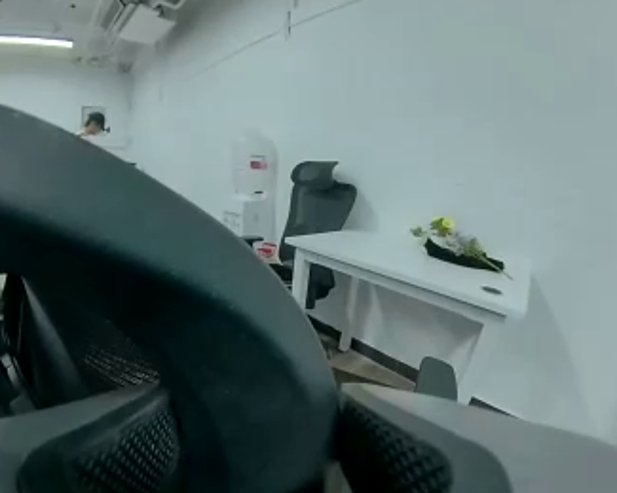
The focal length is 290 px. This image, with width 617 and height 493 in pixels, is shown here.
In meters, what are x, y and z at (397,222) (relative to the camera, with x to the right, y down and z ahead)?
(0.511, -0.133, 1.649)

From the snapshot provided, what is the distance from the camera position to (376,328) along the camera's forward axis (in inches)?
73.01

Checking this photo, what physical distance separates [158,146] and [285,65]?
2738 mm

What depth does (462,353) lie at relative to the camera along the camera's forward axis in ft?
4.974

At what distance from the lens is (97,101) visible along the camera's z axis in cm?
423.6

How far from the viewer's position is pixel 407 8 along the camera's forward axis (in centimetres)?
140.4

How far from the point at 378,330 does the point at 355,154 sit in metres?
1.128

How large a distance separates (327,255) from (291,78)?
5.162ft

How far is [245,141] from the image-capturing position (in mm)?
2126

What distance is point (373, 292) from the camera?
1.847 meters

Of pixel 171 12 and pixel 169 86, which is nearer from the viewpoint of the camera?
pixel 171 12

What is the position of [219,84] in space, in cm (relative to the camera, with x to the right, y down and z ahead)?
(-87.8, -170.6, 264.6)

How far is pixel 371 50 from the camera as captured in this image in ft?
5.240

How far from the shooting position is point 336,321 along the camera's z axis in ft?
6.510

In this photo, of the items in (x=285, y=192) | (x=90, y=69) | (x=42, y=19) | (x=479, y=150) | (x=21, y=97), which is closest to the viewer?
(x=479, y=150)

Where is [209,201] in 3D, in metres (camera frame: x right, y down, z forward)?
(-1.052, -0.484, 2.938)

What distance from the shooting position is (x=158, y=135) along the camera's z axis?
12.373 ft

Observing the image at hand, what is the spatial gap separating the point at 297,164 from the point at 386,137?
71.7cm

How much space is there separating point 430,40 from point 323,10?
2.896ft

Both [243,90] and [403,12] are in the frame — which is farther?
[243,90]

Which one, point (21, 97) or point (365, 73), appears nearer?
point (365, 73)

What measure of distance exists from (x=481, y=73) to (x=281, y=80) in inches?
57.02

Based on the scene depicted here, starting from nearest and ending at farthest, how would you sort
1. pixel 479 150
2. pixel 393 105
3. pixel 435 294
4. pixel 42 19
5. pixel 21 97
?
pixel 435 294 < pixel 479 150 < pixel 393 105 < pixel 42 19 < pixel 21 97
